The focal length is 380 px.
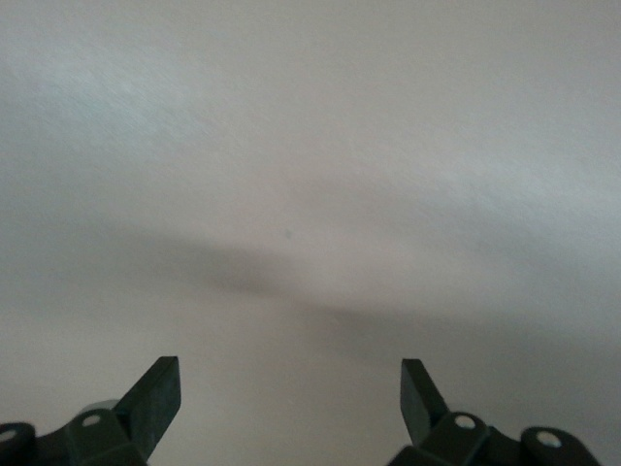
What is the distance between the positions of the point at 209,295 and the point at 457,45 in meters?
0.220

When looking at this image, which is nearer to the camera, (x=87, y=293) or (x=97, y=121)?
(x=97, y=121)

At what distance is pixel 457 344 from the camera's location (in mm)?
262

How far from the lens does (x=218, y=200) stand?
237mm

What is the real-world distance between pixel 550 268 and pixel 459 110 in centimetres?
12.4

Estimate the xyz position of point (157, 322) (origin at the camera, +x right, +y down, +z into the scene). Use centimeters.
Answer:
(-10.5, 5.8, 25.3)

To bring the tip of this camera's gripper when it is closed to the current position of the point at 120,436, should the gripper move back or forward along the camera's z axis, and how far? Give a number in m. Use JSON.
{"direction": "back", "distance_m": 0.069}

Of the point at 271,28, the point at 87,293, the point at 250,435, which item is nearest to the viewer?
the point at 271,28

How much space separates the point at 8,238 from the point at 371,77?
0.250 meters

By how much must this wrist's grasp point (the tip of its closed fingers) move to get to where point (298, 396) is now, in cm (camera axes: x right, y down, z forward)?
(-0.1, 5.1, 10.3)

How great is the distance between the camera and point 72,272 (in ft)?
0.803

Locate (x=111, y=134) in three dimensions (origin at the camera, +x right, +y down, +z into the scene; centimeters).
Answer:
(-12.3, -6.3, 22.7)

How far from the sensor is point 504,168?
0.237 metres

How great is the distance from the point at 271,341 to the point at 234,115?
15.0cm

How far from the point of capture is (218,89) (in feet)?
0.733

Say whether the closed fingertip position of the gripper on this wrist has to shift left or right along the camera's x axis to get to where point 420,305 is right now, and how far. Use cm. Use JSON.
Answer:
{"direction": "right", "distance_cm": 8.3}

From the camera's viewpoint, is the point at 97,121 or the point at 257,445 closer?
the point at 97,121

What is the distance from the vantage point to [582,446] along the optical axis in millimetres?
95

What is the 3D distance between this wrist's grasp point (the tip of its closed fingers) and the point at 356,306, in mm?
99

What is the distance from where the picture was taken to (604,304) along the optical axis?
0.847ft

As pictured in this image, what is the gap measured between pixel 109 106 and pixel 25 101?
0.049m

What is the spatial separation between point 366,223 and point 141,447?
0.560 feet

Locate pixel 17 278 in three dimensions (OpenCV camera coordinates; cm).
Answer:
(-19.4, 2.7, 24.5)

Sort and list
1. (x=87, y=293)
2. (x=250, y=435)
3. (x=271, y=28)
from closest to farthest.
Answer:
(x=271, y=28)
(x=87, y=293)
(x=250, y=435)

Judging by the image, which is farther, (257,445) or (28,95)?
(257,445)

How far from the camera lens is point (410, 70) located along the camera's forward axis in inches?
8.80

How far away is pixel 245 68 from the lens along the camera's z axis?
0.726ft
